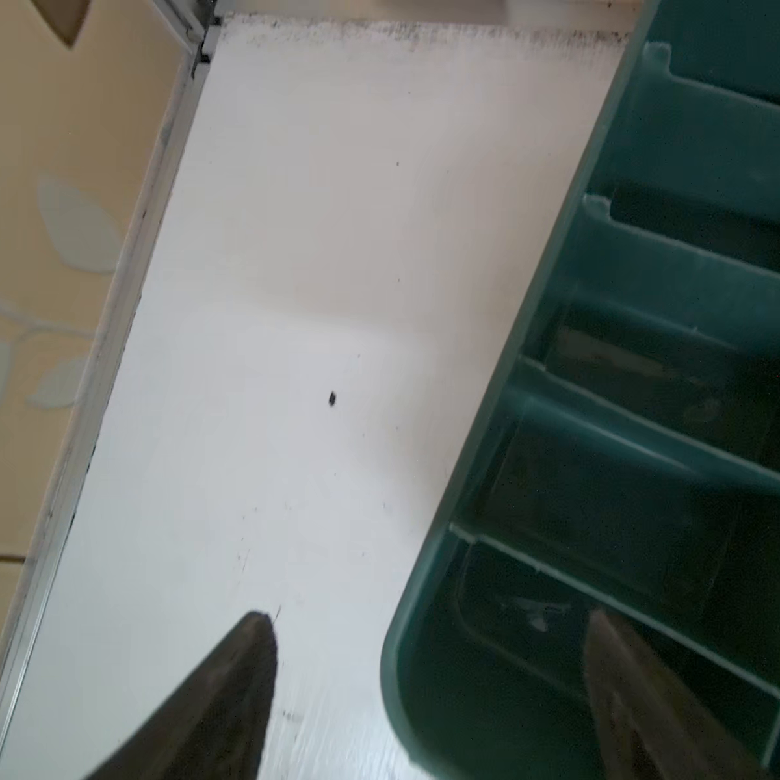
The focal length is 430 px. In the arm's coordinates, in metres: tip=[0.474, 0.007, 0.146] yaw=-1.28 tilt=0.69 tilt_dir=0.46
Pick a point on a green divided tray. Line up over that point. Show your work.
Green divided tray: at (708, 388)
Where the gripper would land: (465, 553)
Offset right in the picture ≈ 0.120 m
Offset up in the picture ≈ 0.075 m
Picture right, in the arm's axes = (cos(yaw), sin(yaw)) = (cos(-1.28), sin(-1.28)) = (0.287, -0.958)
Picture up, in the arm's axes = (-sin(yaw), cos(yaw)) = (0.958, 0.287)
Move = offset right × picture right + offset up × picture up = 0.120 × (0.287, -0.958) + 0.075 × (0.958, 0.287) = (0.106, -0.093) m
Target = tip + move = (0.474, 0.007) + (0.106, -0.093) = (0.580, -0.086) m
Distance to move = √(0.106² + (-0.093)²) = 0.141 m
Already lined up (within 0.02 m)? 0.141 ≥ 0.02, so no
